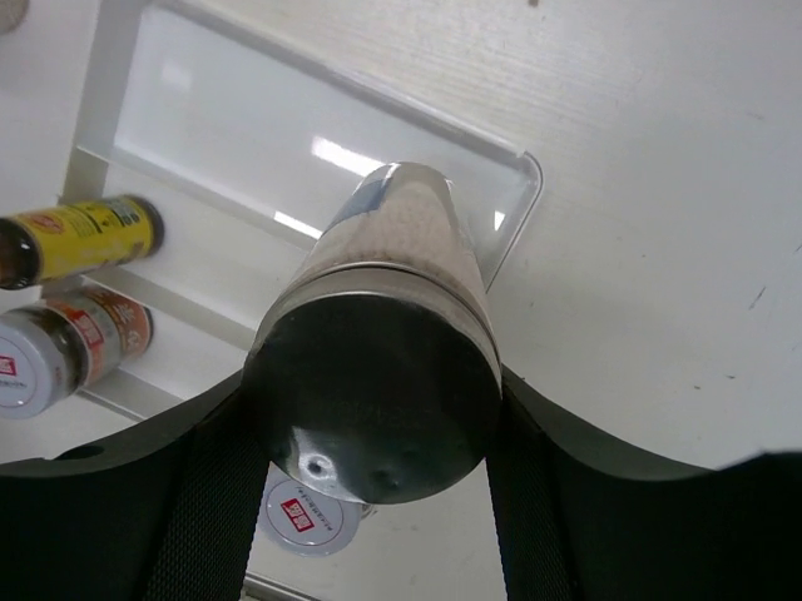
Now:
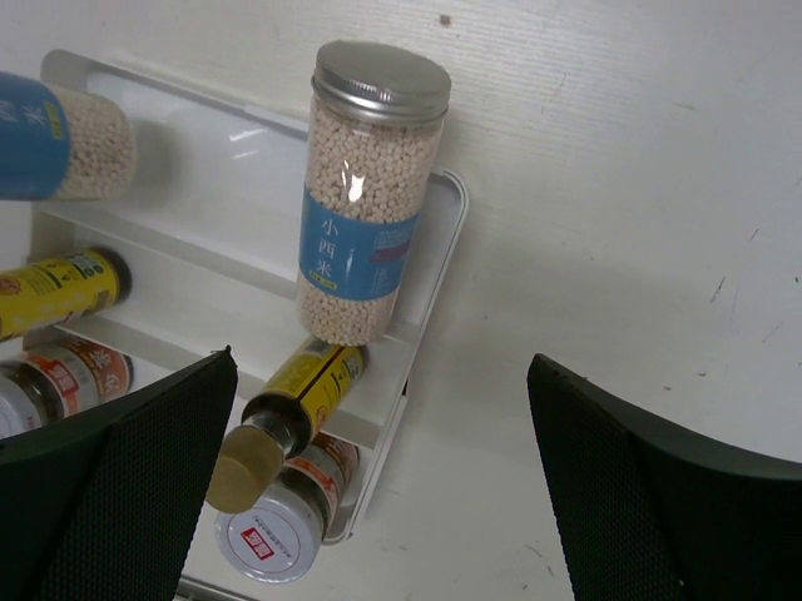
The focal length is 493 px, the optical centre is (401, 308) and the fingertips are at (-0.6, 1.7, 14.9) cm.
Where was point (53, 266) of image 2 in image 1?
[92, 209]
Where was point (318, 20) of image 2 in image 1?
out of view
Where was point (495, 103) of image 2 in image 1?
[571, 91]
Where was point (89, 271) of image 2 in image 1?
[127, 219]
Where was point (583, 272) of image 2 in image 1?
[634, 268]
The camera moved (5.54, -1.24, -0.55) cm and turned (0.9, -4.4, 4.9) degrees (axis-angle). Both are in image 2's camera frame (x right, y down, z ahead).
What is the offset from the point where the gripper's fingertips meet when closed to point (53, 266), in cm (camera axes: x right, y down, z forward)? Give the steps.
Match in image 1: (92, 209)
Lens distortion: small
With the camera's turn undone = (92, 209) rotated by (-0.9, 4.4, -4.9) degrees = (137, 245)
Disparity in x = 137 - 53 = 84 px
Pixels from centre = 137 - 401 = -264 px
Depth = (focal length · move right - pixels from centre · move ahead) / disparity = (493 · 5.54 - (-264) · (-0.55)) / 84 = (2731.22 - 145.2) / 84 = 2586.02 / 84 = 30.8 cm
Right of the camera ≈ -22.1 cm
Down from the camera ≈ -2.7 cm
Offset = (right, down, depth) - fingertips = (-22.1, -2.7, 30.8) - (-0.6, 1.7, 14.9) = (-21.5, -4.4, 15.9) cm
Is that point where the fingertips would close? no
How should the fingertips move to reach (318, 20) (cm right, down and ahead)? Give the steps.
Match in image 1: out of view, so can't triangulate
Estimated depth ≈ 28.8 cm
Right of the camera ≈ -4.9 cm
Down from the camera ≈ -17.0 cm
Offset = (right, down, depth) - fingertips = (-4.9, -17.0, 28.8) - (-0.6, 1.7, 14.9) = (-4.3, -18.7, 13.9) cm
Is that point where the fingertips would close? no
